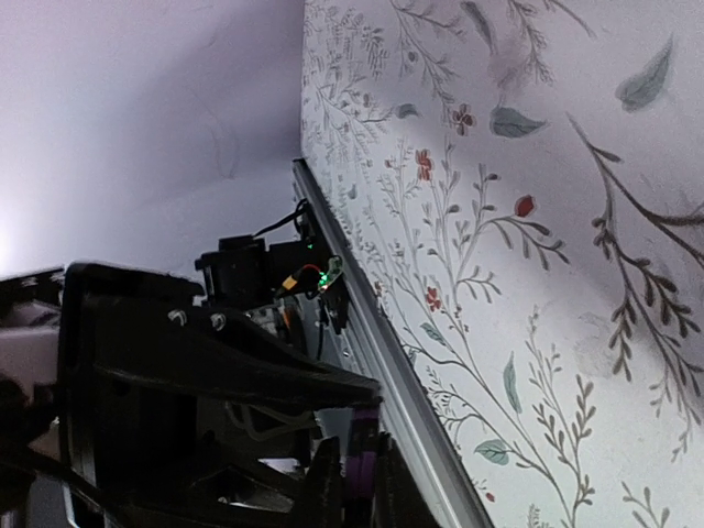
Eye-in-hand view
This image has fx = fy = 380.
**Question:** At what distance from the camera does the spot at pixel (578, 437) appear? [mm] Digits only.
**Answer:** 111

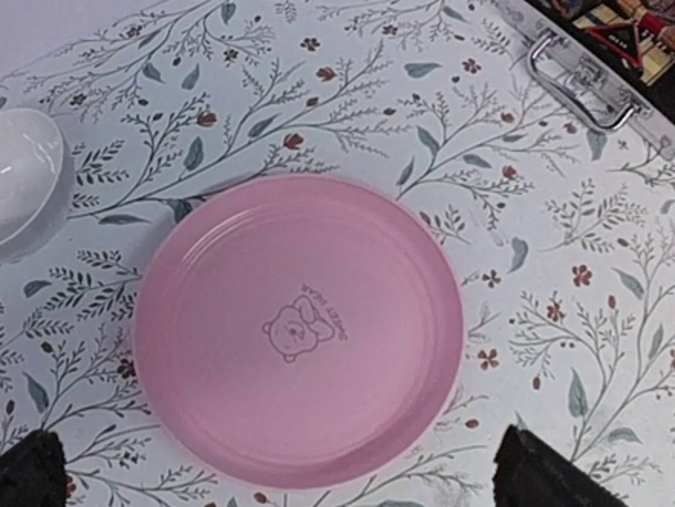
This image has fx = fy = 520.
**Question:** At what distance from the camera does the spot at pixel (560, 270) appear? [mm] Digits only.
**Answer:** 342

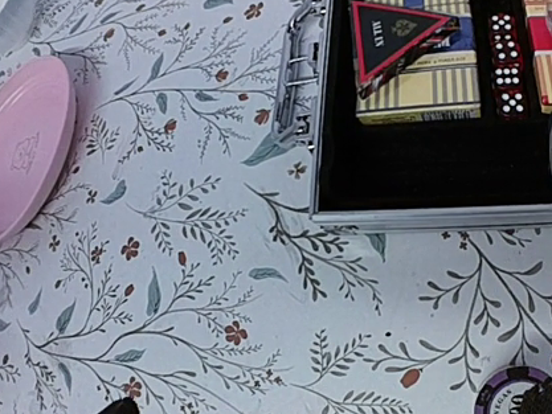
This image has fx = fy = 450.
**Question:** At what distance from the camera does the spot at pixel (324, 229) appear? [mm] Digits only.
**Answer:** 248

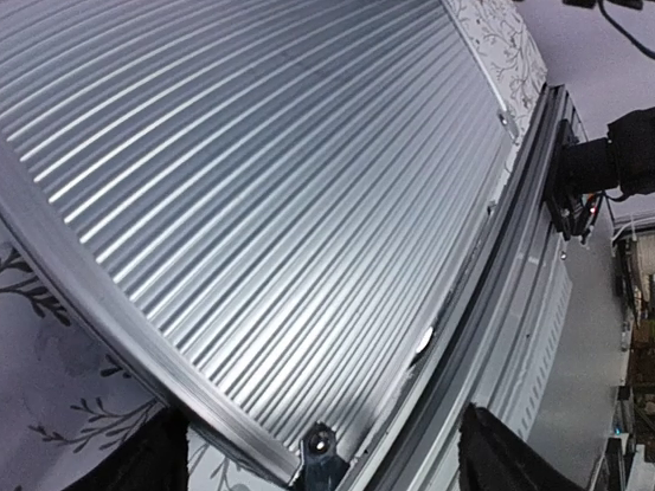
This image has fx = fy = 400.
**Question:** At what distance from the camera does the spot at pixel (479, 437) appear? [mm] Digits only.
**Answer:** 83

